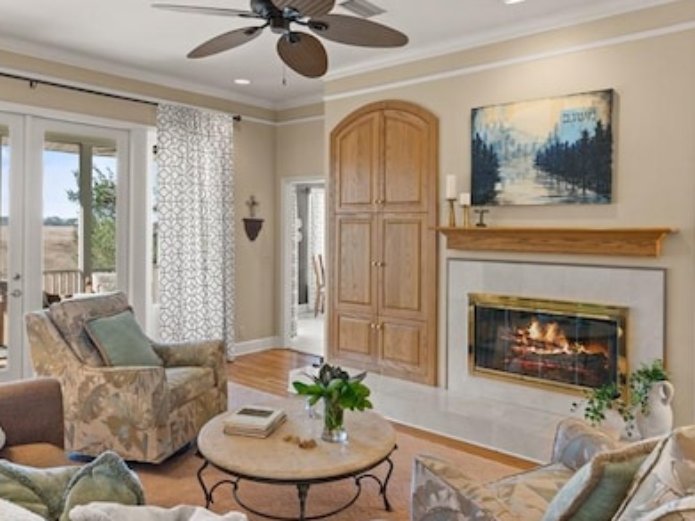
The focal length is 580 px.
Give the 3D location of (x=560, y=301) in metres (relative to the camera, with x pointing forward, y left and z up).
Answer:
(3.93, -1.45, -0.28)

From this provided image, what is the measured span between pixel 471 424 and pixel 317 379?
1.67 meters

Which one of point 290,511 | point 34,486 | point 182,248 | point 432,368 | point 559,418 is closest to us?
point 34,486

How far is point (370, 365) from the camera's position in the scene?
16.5 feet

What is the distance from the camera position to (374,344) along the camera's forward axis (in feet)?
16.4

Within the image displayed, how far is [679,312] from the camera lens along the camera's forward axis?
348cm

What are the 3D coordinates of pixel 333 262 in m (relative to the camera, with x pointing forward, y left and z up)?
(5.30, 0.13, -0.01)

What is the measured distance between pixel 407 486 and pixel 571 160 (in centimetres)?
233

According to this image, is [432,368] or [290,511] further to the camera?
[432,368]

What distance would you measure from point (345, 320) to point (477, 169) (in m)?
1.80

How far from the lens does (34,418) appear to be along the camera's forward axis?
2.56 meters

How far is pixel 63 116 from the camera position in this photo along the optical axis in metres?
4.83

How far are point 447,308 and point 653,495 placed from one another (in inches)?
127

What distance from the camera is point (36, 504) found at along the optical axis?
4.56 feet

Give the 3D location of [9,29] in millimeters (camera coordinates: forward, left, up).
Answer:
(4197, 2497, 1710)

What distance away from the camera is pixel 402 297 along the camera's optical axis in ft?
15.8

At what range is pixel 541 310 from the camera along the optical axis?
403cm

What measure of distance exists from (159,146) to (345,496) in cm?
382

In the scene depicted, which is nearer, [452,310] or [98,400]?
[98,400]

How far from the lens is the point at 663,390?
3297 mm

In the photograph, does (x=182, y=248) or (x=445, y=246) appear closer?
(x=445, y=246)

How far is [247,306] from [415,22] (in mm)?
3693

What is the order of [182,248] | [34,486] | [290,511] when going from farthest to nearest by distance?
1. [182,248]
2. [290,511]
3. [34,486]
